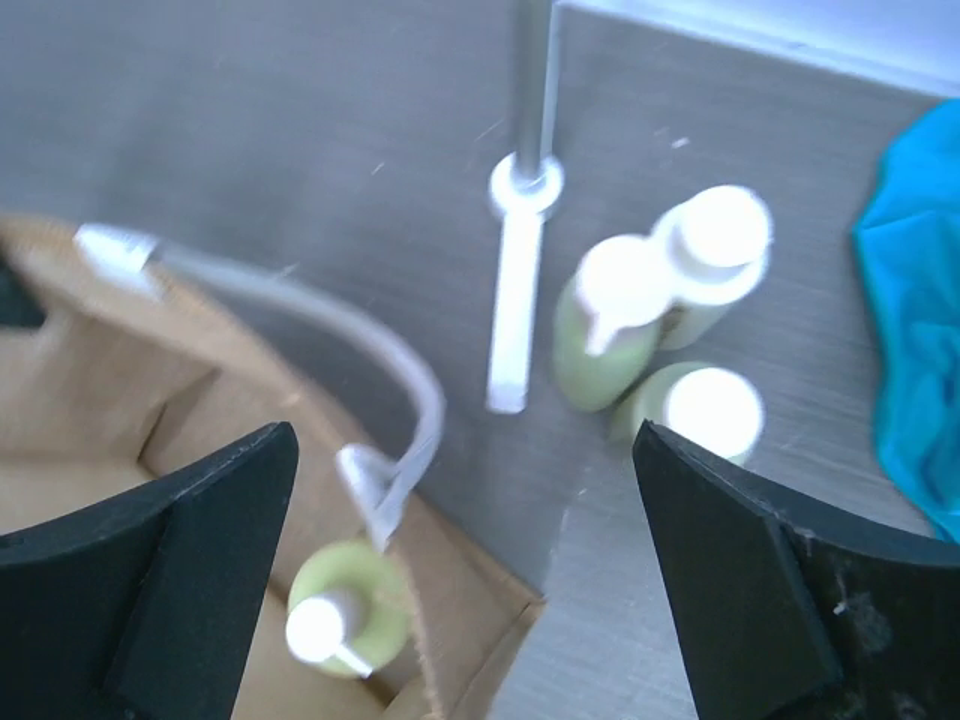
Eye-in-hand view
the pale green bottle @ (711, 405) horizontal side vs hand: Right.
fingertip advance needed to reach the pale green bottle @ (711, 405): 9 cm.
